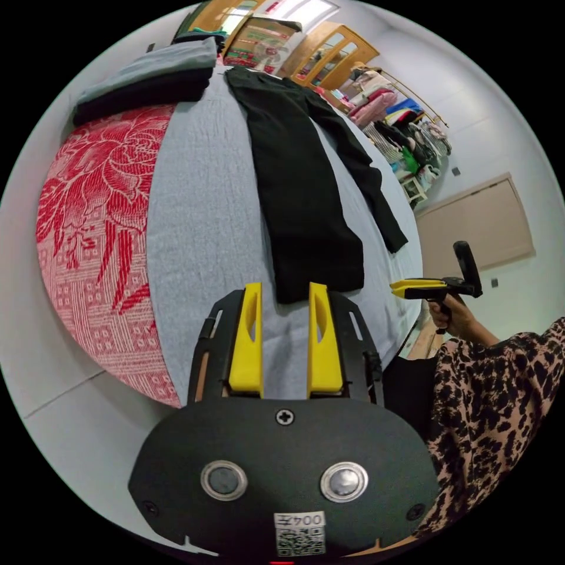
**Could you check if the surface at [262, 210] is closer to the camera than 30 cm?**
yes

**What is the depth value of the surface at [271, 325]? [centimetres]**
18.6 cm

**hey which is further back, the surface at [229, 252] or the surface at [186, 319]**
the surface at [229, 252]

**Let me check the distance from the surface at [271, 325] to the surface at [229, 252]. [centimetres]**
9.5 cm

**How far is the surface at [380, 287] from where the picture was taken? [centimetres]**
32.1 cm

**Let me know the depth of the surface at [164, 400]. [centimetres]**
11.5 cm

